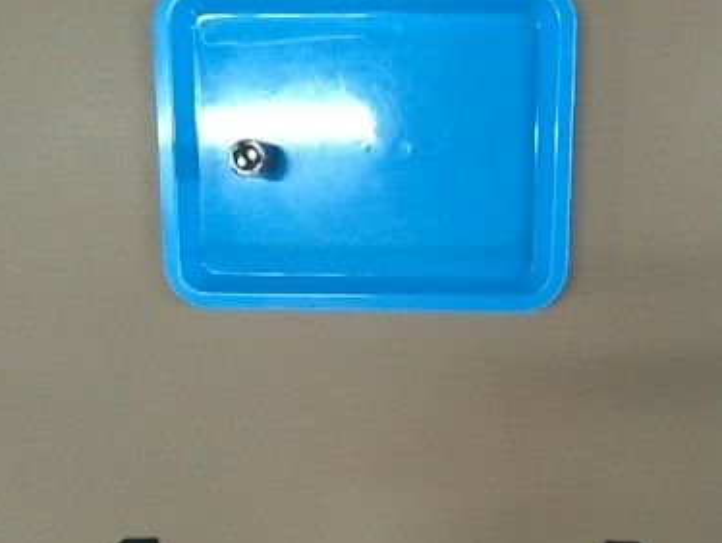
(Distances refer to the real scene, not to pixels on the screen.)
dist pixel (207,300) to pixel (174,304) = 4.3 centimeters.
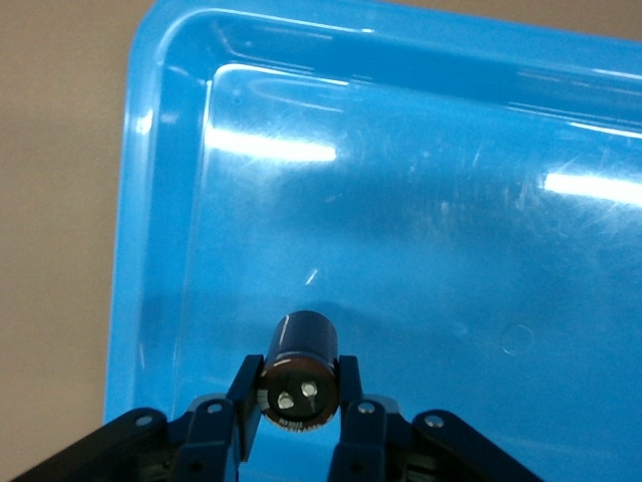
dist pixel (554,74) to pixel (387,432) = 14.2 centimeters.
